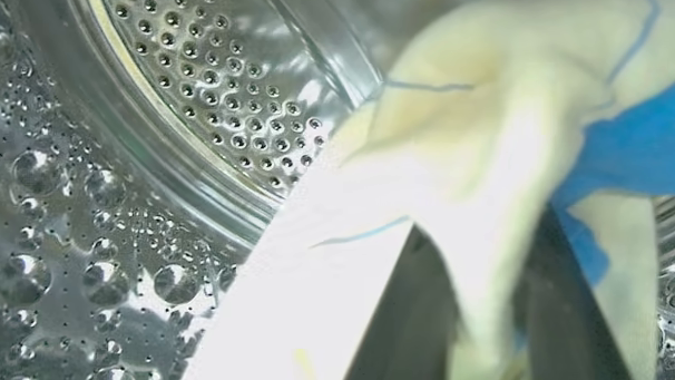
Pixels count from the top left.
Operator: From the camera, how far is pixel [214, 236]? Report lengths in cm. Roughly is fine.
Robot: 40 centimetres
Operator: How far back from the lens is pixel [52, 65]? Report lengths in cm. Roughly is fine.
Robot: 35 centimetres
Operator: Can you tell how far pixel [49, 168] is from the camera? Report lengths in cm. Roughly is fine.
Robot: 35 centimetres
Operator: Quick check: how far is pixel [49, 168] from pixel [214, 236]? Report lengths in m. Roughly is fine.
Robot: 0.10 metres
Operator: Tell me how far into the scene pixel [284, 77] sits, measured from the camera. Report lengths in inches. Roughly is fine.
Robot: 14 inches
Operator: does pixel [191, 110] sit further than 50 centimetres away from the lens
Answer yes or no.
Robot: no
